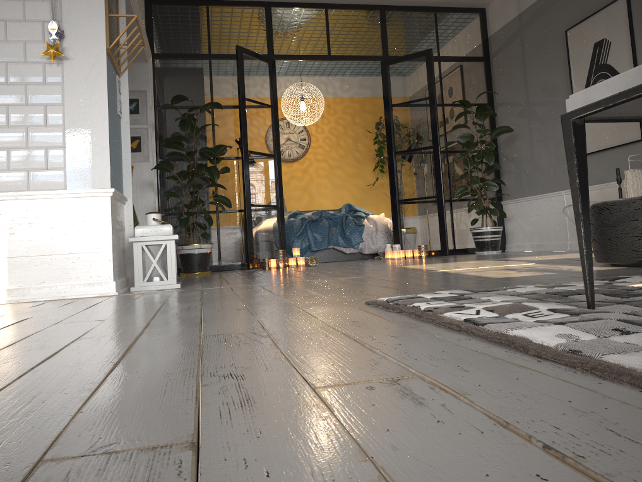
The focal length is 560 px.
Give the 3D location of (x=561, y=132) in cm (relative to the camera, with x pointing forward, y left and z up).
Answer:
(551, -240, 108)

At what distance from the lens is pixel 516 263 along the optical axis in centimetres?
372

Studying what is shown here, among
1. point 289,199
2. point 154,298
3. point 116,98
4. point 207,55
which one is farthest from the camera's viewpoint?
point 289,199

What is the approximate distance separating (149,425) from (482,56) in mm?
6863

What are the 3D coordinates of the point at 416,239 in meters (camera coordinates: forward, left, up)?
(6.28, -1.08, 0.02)

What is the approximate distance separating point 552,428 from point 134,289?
3.07 m

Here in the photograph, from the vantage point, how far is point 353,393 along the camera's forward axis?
771mm

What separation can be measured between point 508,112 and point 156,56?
402 centimetres

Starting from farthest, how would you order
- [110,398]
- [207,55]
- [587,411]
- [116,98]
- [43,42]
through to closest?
1. [207,55]
2. [116,98]
3. [43,42]
4. [110,398]
5. [587,411]

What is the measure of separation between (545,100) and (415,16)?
6.21 feet

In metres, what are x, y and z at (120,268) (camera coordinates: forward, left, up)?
(3.44, 1.22, -0.17)

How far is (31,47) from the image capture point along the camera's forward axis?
10.00 ft

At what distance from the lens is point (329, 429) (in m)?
0.62

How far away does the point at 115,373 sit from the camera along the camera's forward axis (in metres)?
1.01

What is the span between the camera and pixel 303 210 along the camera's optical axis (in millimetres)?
8905

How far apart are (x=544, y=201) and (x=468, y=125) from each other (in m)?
1.37

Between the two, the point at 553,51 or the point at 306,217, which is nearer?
the point at 553,51

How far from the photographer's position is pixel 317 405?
0.72m

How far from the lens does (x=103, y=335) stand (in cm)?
149

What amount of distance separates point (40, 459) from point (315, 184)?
27.7ft

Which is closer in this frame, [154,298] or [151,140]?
[154,298]

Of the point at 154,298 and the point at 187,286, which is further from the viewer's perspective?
the point at 187,286

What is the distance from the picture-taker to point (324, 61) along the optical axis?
8272mm
